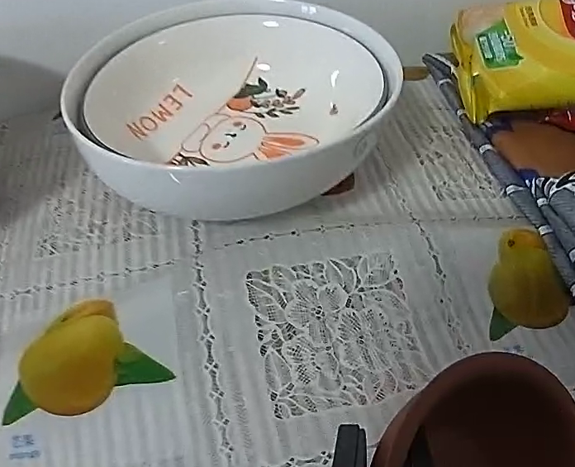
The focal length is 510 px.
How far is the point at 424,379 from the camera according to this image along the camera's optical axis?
22.3cm

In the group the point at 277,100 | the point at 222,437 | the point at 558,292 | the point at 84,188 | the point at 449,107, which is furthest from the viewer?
the point at 449,107

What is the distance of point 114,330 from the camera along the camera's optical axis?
235mm

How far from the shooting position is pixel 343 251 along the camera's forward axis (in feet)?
0.87

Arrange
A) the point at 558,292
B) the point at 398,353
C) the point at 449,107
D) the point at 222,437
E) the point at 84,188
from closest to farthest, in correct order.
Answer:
1. the point at 222,437
2. the point at 398,353
3. the point at 558,292
4. the point at 84,188
5. the point at 449,107

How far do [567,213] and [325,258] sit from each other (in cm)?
13.4

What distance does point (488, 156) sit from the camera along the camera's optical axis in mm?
331

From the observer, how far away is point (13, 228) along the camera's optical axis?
0.29 meters

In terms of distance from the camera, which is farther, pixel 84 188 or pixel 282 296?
pixel 84 188

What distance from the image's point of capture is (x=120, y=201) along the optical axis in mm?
303

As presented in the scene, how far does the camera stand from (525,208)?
0.961ft

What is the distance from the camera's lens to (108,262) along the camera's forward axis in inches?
10.64

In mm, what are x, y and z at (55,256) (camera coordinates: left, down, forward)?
(134, 9, 273)

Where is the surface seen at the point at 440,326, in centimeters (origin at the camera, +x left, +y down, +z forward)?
(-7.7, 4.7, 24.5)

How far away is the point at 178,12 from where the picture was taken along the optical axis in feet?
1.11

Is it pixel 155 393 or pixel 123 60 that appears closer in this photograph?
pixel 155 393

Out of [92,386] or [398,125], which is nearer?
[92,386]

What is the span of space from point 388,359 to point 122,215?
6.88 inches

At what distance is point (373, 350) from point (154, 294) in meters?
0.11

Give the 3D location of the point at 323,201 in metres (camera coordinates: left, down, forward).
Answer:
(-0.021, -0.019, 0.302)

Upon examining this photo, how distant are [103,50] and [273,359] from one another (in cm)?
22.6

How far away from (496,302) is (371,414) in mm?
97

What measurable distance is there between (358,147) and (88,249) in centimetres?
15.8
